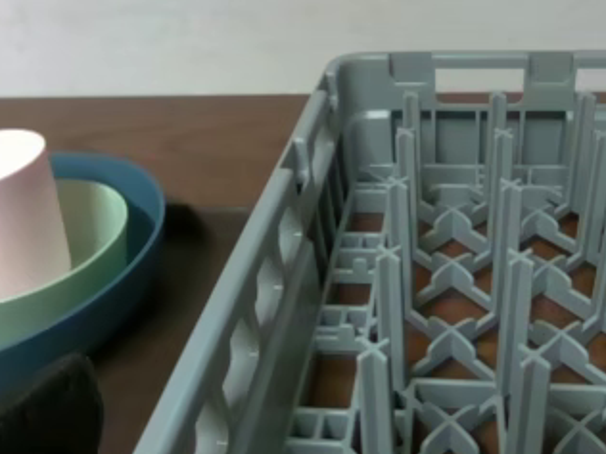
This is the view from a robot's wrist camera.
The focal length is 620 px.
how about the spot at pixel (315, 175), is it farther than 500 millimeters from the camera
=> No
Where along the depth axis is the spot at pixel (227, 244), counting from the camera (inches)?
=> Approximately 16.6 inches
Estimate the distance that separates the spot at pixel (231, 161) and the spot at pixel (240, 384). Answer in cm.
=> Approximately 30.6 centimeters
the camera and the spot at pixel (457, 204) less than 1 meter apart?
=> Yes
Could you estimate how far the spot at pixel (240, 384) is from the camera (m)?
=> Approximately 0.237 meters
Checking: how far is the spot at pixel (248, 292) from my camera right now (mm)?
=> Approximately 242 millimeters
